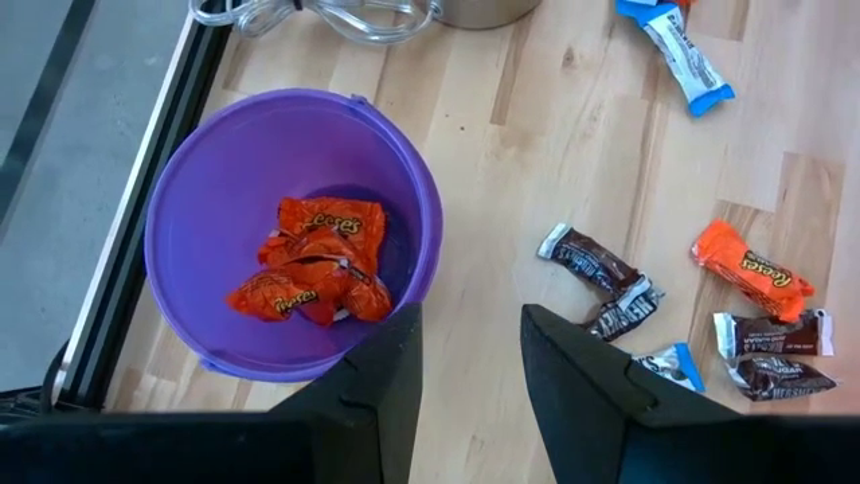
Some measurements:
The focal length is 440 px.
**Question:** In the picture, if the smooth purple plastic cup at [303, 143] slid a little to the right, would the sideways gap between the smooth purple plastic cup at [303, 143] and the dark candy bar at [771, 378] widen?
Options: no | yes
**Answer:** no

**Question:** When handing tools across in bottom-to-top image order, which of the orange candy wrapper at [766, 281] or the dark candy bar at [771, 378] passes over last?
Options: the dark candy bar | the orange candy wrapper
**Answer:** the orange candy wrapper

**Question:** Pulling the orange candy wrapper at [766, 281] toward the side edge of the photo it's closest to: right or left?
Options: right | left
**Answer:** right

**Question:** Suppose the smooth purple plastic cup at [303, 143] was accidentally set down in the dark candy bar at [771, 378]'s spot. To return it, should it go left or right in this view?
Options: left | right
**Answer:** left

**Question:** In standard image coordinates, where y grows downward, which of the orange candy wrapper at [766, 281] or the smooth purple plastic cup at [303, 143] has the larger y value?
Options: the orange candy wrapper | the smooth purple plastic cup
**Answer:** the orange candy wrapper

